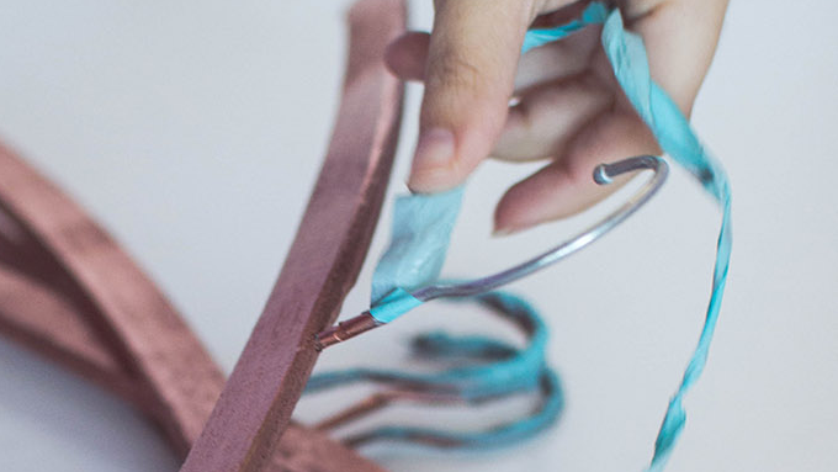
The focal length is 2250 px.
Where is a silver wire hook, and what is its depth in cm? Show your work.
Location: (531, 263)
Opposite edges: (322, 349), (667, 176)
Size in pixels = √((667 - 322)² + (349 - 176)²) = 386 px
Physical size ≈ 8.0 cm
Depth = focal length × physical size / size in pixels = 2250 × 8.0 / 386 = 46.6 cm
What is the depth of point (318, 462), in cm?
54.1
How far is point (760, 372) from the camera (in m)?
0.57
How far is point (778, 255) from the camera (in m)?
0.61
